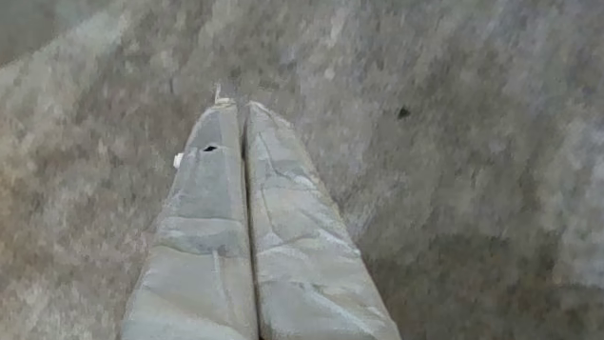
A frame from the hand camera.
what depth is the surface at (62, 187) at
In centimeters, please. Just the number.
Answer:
61
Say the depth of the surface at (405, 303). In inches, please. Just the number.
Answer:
26
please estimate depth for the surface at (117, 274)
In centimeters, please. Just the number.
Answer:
60
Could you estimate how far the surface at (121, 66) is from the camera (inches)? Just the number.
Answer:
25
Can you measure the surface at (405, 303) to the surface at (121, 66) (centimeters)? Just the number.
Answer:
39
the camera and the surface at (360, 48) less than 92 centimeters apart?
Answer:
Yes.
